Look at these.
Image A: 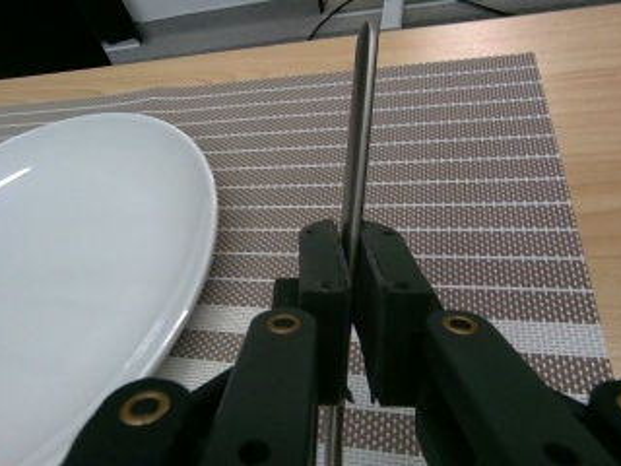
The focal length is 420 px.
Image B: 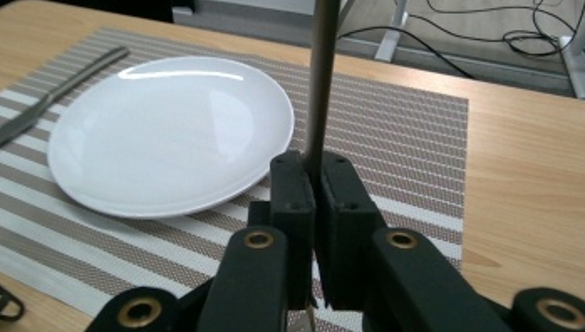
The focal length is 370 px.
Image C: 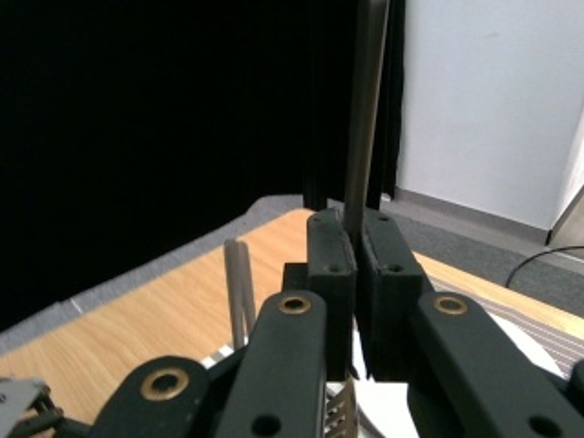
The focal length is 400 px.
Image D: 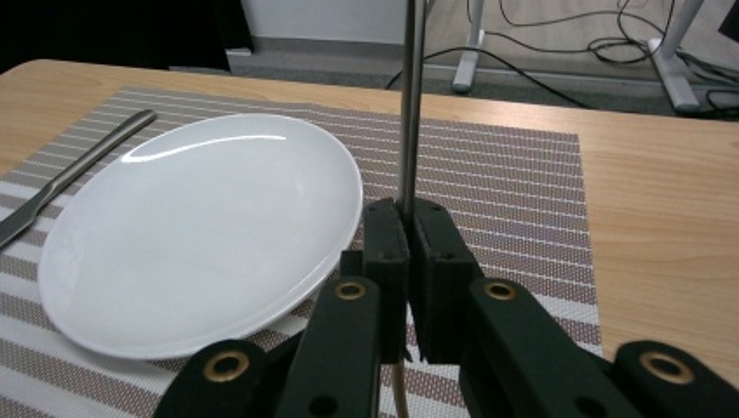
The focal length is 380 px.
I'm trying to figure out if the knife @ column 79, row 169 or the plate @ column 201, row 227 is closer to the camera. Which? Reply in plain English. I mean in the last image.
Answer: Closer: the plate
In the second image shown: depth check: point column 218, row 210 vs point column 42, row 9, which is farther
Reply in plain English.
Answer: I think point column 42, row 9.
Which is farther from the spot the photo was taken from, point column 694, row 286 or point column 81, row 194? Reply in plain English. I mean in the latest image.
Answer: My answer is point column 81, row 194.
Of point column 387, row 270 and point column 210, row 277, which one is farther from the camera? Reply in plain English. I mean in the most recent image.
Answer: I think point column 210, row 277.
